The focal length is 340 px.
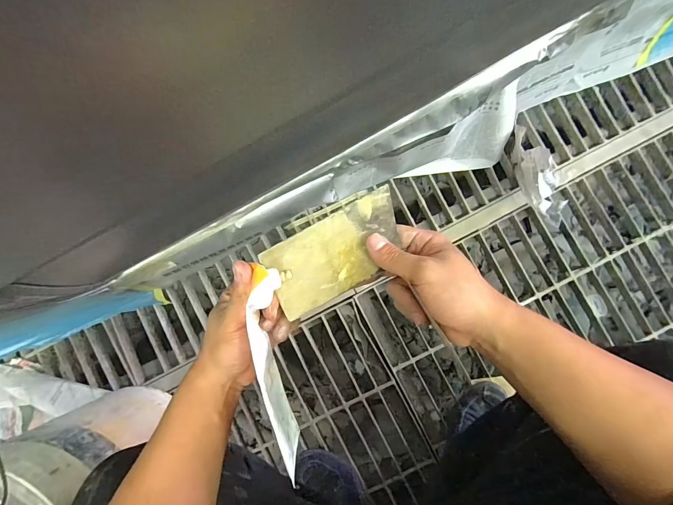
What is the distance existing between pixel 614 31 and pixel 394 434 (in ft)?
2.707

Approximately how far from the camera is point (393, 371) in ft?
2.352

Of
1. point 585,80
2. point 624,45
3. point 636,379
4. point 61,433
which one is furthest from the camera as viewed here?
point 585,80

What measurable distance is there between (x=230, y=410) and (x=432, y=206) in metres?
0.564

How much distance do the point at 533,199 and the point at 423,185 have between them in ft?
0.694

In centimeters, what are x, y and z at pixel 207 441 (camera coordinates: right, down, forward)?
(-12.2, 17.8, 32.4)

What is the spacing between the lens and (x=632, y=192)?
71.8cm

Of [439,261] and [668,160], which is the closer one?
[439,261]

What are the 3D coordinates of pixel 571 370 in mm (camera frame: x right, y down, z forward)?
(181, 91, 265)

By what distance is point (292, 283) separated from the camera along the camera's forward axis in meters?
0.333

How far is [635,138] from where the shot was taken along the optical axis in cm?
70.5

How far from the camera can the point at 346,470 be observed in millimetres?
661

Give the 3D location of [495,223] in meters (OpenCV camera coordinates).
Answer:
(0.331, -0.060, 0.715)

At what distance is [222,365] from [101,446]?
369 mm

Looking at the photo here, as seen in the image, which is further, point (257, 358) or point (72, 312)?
point (72, 312)

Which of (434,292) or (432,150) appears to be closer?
(434,292)

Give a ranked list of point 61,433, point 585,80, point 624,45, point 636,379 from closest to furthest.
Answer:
point 636,379, point 61,433, point 624,45, point 585,80

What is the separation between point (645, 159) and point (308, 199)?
71.8 centimetres

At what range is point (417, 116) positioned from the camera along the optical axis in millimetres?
459

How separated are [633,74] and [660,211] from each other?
11.43 inches

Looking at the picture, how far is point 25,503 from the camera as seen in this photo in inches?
15.13

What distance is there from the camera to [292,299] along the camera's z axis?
0.330 m

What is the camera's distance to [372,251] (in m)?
0.317
